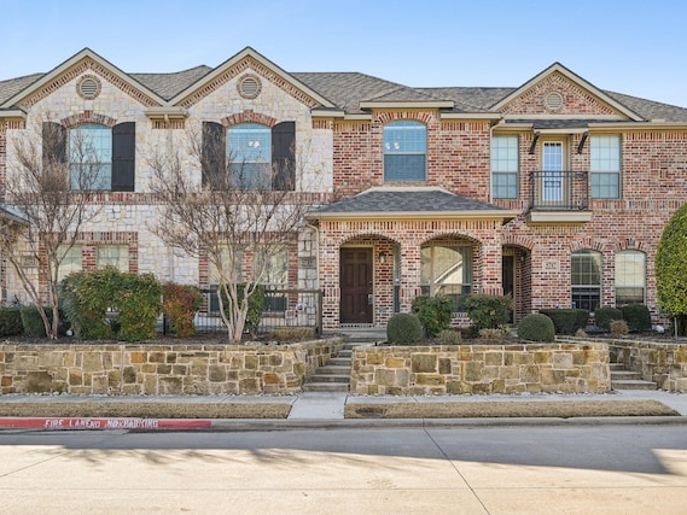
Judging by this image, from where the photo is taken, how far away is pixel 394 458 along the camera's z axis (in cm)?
843

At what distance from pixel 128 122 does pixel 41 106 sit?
2.63 meters

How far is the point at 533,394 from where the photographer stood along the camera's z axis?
529 inches

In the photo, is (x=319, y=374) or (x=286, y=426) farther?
(x=319, y=374)

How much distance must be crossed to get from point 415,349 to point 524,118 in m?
10.6

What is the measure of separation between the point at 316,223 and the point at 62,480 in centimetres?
1218

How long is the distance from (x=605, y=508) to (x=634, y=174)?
53.1 ft

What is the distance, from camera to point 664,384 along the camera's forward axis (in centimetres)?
1380

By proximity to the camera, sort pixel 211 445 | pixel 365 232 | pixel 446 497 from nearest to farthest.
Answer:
pixel 446 497
pixel 211 445
pixel 365 232

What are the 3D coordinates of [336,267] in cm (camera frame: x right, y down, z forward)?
(-21, 27, 1817)

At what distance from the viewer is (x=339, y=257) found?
19.4 m

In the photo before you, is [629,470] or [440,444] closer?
[629,470]

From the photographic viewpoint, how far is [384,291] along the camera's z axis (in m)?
19.4

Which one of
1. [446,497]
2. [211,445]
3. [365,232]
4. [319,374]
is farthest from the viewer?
[365,232]

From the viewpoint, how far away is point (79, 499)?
6578 millimetres

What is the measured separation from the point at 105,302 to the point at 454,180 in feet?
35.0

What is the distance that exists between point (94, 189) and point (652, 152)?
56.3ft

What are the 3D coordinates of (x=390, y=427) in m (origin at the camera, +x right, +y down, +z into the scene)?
(0.78, 2.82, 10.66)

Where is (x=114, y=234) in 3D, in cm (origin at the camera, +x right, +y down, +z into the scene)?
(-684, -68, 1902)

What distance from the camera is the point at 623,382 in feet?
46.4

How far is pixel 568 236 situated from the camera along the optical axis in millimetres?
20083

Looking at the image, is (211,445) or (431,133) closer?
(211,445)

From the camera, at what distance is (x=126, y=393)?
44.1 ft
